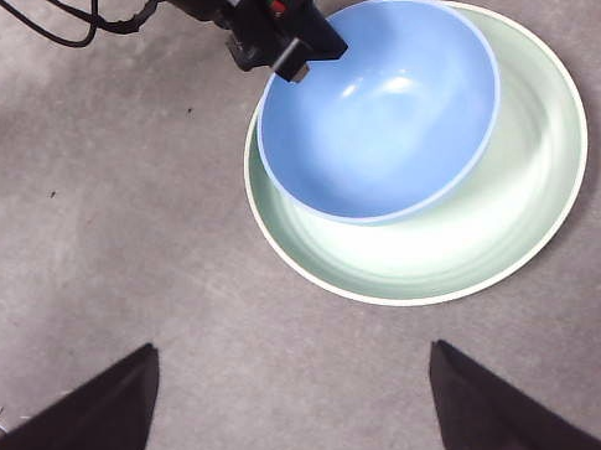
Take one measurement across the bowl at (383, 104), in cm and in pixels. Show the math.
Actual span ≈ 14.0 cm
Opposite edges: (295, 200), (470, 22)
Span in pixels = sqrt((470 - 295)^2 + (200 - 22)^2) = 250 px
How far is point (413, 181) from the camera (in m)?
0.34
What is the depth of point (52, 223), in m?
0.42
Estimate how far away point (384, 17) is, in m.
0.34
